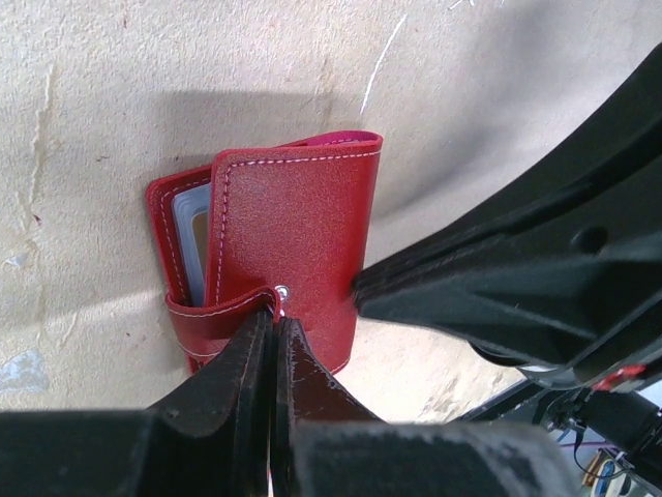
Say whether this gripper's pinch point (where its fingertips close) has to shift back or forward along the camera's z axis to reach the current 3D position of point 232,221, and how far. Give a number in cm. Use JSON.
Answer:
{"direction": "back", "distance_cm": 2.0}

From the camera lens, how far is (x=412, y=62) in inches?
6.74

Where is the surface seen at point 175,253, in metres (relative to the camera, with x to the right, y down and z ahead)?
(-0.051, 0.002, 0.142)

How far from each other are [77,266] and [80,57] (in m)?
0.06

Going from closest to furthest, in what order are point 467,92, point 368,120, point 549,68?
point 368,120
point 467,92
point 549,68

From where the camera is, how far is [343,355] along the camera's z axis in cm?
19.4

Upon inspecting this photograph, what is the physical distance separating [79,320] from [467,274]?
0.417 ft

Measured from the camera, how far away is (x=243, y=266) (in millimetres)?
138

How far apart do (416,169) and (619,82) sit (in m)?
0.16

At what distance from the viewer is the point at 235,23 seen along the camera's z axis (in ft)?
0.41

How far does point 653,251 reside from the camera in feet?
0.42

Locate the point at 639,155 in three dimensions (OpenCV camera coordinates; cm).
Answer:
(8.5, -2.6, 12.9)

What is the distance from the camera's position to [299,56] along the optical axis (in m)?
0.14

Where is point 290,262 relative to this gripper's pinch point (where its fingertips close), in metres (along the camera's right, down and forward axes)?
(0.005, -0.021, 0.001)

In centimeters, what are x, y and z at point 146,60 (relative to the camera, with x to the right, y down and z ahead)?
(-5.0, -5.1, 11.6)

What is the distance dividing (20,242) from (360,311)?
0.11 meters

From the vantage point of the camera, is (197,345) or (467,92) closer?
(197,345)

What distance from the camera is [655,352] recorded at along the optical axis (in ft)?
0.47

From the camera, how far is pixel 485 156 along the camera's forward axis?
8.93 inches

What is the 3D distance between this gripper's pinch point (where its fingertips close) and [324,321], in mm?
31

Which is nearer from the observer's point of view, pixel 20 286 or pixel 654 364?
pixel 20 286

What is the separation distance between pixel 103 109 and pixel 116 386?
10.1 centimetres

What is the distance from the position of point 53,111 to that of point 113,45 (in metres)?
0.02

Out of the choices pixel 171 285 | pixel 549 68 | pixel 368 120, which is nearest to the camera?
pixel 171 285

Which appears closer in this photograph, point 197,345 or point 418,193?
point 197,345

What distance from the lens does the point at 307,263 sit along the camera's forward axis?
0.15 m

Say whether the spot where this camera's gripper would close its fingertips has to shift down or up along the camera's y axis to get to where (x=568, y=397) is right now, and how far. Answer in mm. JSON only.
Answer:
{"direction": "down", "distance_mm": 139}
